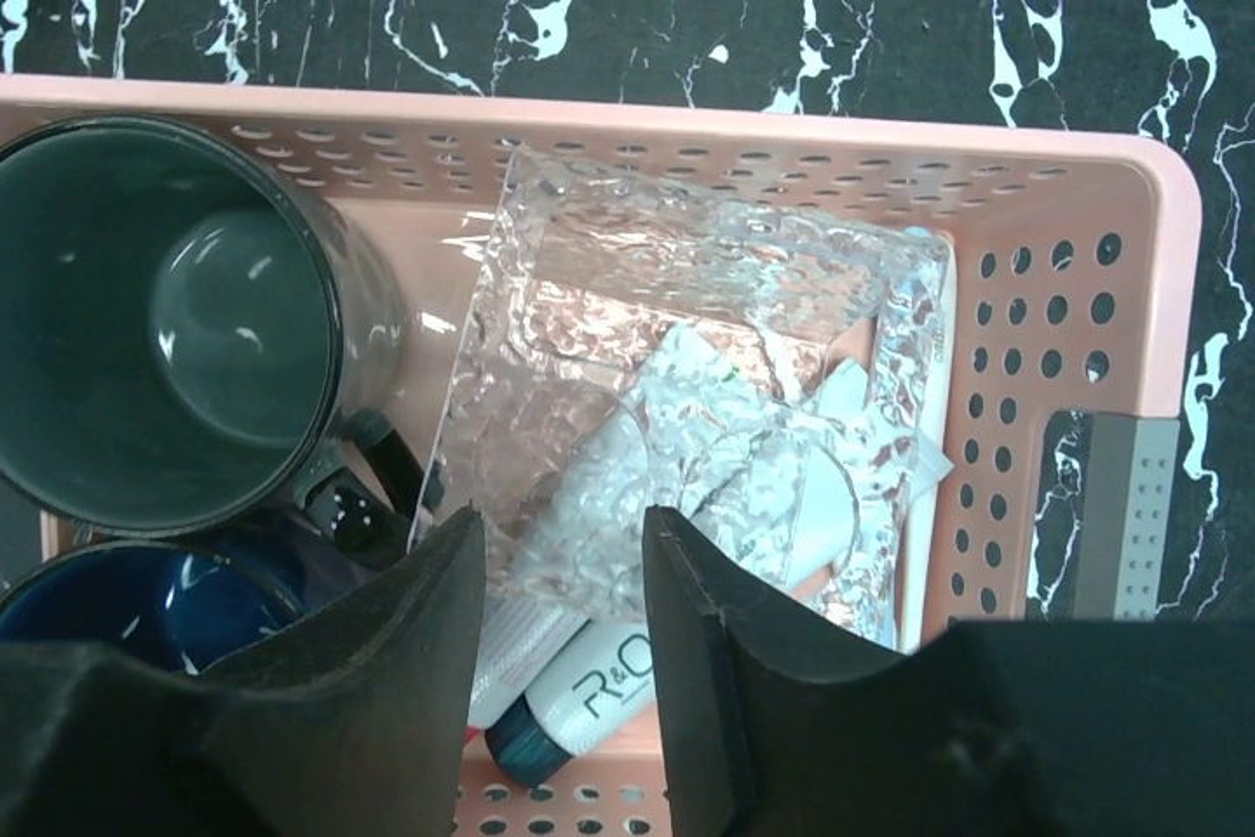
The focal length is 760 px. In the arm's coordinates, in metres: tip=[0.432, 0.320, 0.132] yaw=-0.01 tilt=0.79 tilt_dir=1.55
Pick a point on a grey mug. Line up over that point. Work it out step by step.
Grey mug: at (129, 314)
Where the gripper would land: (540, 451)
Error right in the picture ≈ -0.119 m
Error up in the picture ≈ 0.044 m
Picture right, in the arm's axes = (cos(yaw), sin(yaw)) = (cos(-0.01), sin(-0.01)) = (1.000, -0.010)
Picture up, in the arm's axes = (-sin(yaw), cos(yaw)) = (0.010, 1.000)
Move = error right × picture right + error up × picture up = -0.119 × (1.000, -0.010) + 0.044 × (0.010, 1.000) = (-0.119, 0.045) m
Goal = tip + move = (0.432, 0.320) + (-0.119, 0.045) = (0.313, 0.365) m
Distance to move = √((-0.119)² + 0.045²) = 0.127 m
Lined up before moving (within 0.02 m)? 0.127 ≥ 0.02, so no
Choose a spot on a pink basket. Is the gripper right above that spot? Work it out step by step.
Pink basket: at (1123, 262)
Where the gripper would land: (540, 451)
Error right in the picture ≈ 0.143 m
Error up in the picture ≈ 0.053 m
Picture right, in the arm's axes = (cos(yaw), sin(yaw)) = (cos(-0.01), sin(-0.01)) = (1.000, -0.010)
Picture up, in the arm's axes = (-sin(yaw), cos(yaw)) = (0.010, 1.000)
Move = error right × picture right + error up × picture up = 0.143 × (1.000, -0.010) + 0.053 × (0.010, 1.000) = (0.144, 0.052) m
Goal = tip + move = (0.432, 0.320) + (0.144, 0.052) = (0.576, 0.372) m
Distance to move = √(0.144² + 0.052²) = 0.153 m
Lined up (within 0.02 m)? 0.153 ≥ 0.02, so no
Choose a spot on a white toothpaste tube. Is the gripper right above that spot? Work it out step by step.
White toothpaste tube: at (591, 689)
Where the gripper would land: (540, 451)
Error right in the picture ≈ 0.016 m
Error up in the picture ≈ -0.072 m
Picture right, in the arm's axes = (cos(yaw), sin(yaw)) = (cos(-0.01), sin(-0.01)) = (1.000, -0.010)
Picture up, in the arm's axes = (-sin(yaw), cos(yaw)) = (0.010, 1.000)
Move = error right × picture right + error up × picture up = 0.016 × (1.000, -0.010) + (-0.072) × (0.010, 1.000) = (0.015, -0.072) m
Goal = tip + move = (0.432, 0.320) + (0.015, -0.072) = (0.447, 0.248) m
Distance to move = √(0.015² + (-0.072)²) = 0.074 m
Lined up (within 0.02 m)? 0.074 ≥ 0.02, so no
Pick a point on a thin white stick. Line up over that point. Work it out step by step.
Thin white stick: at (917, 537)
Where the gripper would land: (540, 451)
Error right in the picture ≈ 0.126 m
Error up in the picture ≈ -0.030 m
Picture right, in the arm's axes = (cos(yaw), sin(yaw)) = (cos(-0.01), sin(-0.01)) = (1.000, -0.010)
Picture up, in the arm's axes = (-sin(yaw), cos(yaw)) = (0.010, 1.000)
Move = error right × picture right + error up × picture up = 0.126 × (1.000, -0.010) + (-0.030) × (0.010, 1.000) = (0.126, -0.031) m
Goal = tip + move = (0.432, 0.320) + (0.126, -0.031) = (0.558, 0.289) m
Distance to move = √(0.126² + (-0.031)²) = 0.130 m
Lined up before moving (within 0.02 m)? 0.130 ≥ 0.02, so no
